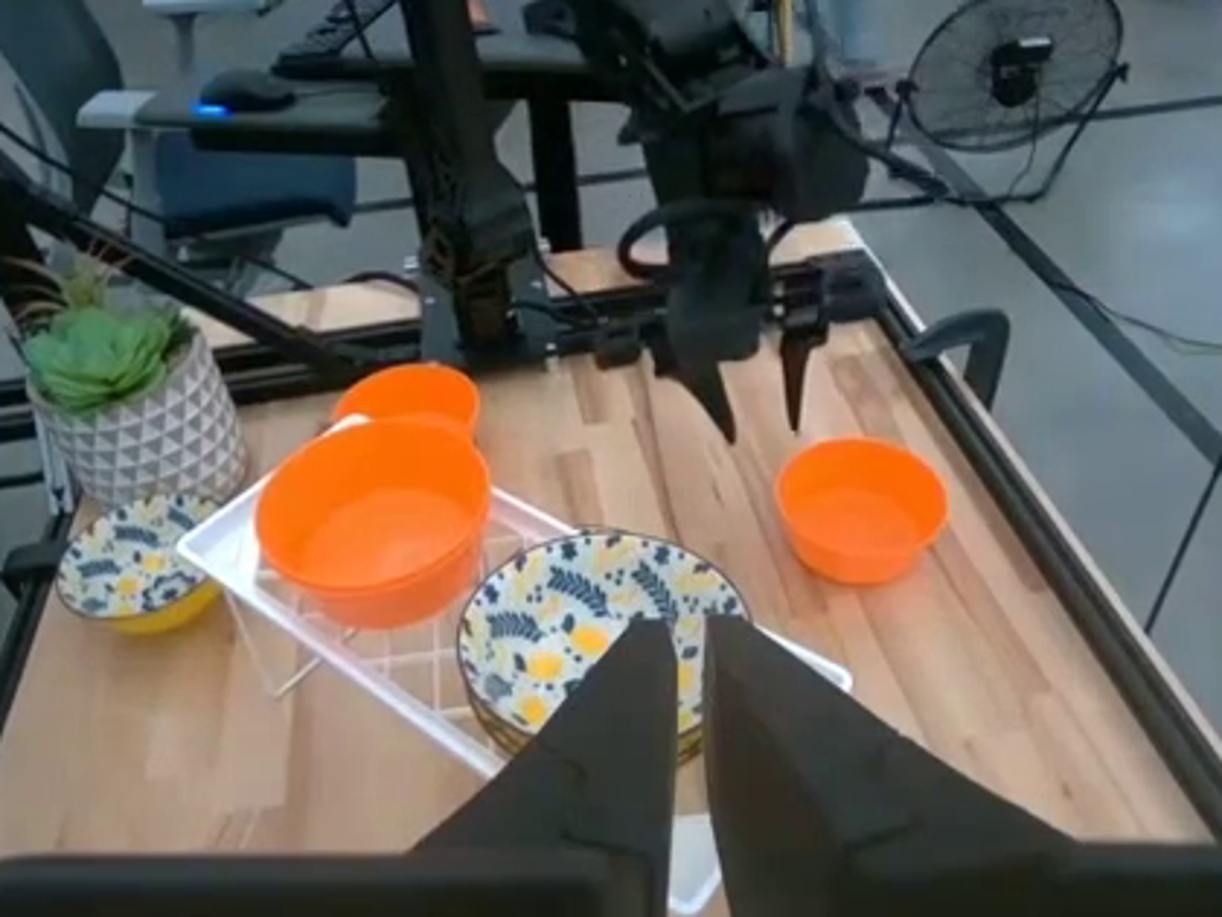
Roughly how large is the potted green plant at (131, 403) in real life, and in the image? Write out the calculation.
True size ≈ 17.9 cm
Endpoints: (77, 267), (167, 491)
Size in pixels = sqrt((167 - 77)^2 + (491 - 267)^2) = 241 px
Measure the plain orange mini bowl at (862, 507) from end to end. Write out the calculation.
True size ≈ 11.7 cm
Endpoints: (781, 510), (947, 510)
Size in pixels = 947 - 781 = 166 px
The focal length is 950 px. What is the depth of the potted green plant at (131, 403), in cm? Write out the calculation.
Distance = focal length * true size / size in pixels = 950 * 17.9 / 241 = 70.6 cm
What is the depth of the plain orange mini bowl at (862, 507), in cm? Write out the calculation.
Distance = focal length * true size / size in pixels = 950 * 11.7 / 166 = 67.0 cm
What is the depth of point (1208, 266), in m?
2.45
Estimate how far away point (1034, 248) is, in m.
2.55
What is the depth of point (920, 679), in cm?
60.9
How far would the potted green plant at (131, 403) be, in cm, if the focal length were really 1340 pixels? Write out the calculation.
Distance = focal length * true size / size in pixels = 1340 * 17.9 / 241 = 99.5 cm
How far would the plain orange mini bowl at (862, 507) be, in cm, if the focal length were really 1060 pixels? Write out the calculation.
Distance = focal length * true size / size in pixels = 1060 * 11.7 / 166 = 74.7 cm
